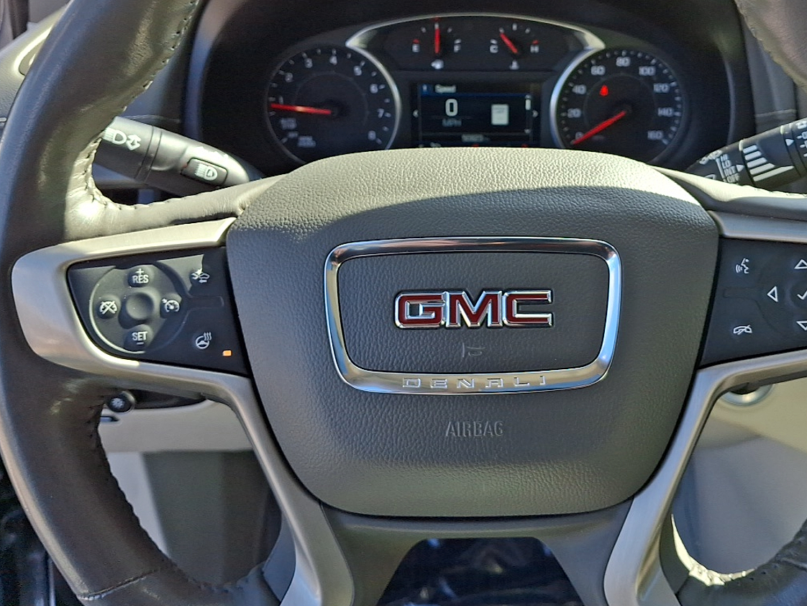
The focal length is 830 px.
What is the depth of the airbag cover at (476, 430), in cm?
34.4
